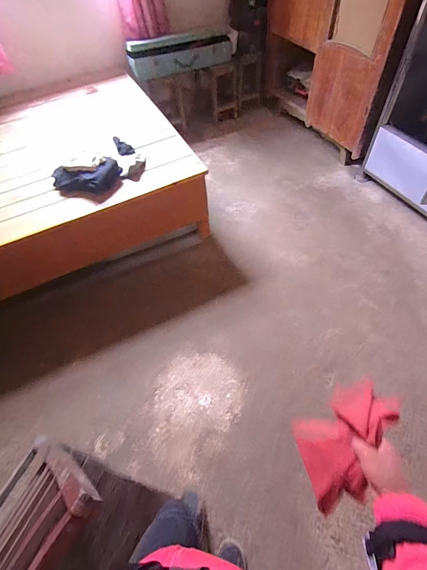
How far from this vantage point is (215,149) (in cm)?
242.4

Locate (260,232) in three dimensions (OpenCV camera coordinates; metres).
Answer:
(0.291, -0.327, 1.810)

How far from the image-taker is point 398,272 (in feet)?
5.109

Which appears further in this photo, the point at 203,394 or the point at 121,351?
the point at 121,351

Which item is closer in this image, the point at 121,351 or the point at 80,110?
the point at 121,351

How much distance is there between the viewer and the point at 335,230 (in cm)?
175.8

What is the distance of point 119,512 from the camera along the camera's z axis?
72.9 centimetres

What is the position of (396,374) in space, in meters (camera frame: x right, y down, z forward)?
(0.822, 0.400, 1.304)

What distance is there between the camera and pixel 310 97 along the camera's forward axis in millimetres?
2054

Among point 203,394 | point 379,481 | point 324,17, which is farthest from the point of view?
point 324,17

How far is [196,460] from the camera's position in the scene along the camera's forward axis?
1.139 meters

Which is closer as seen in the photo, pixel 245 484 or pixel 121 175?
pixel 245 484

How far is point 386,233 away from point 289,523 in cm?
153.9

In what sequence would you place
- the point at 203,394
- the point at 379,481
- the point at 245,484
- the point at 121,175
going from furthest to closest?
the point at 121,175
the point at 203,394
the point at 245,484
the point at 379,481

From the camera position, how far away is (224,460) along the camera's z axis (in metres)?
1.136

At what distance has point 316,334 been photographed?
4.573ft

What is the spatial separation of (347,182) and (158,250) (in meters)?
1.413

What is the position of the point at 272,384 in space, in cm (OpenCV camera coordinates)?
(26.4, 44.2, 128.9)

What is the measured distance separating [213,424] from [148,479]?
0.313 metres

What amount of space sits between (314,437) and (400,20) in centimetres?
184.6

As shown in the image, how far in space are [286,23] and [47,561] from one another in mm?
2895

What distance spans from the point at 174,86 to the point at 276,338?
1.998 m

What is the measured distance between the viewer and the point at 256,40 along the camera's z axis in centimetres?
220.2
